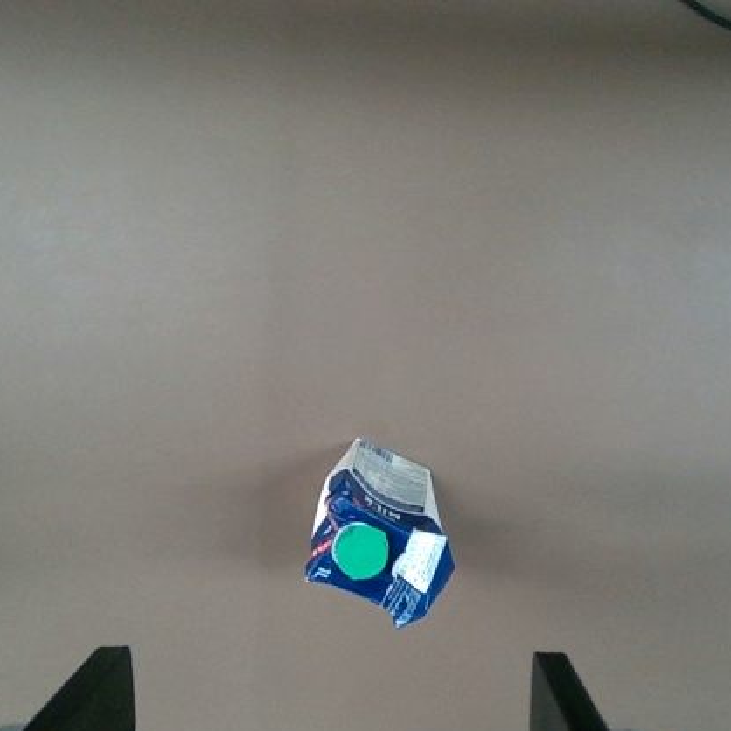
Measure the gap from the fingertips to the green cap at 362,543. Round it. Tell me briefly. I'd put it at 0.24 meters.
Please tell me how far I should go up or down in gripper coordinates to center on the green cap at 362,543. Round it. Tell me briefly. You'd move 0.04 meters down.
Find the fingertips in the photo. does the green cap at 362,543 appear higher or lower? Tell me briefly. The green cap at 362,543 is higher in the photo.
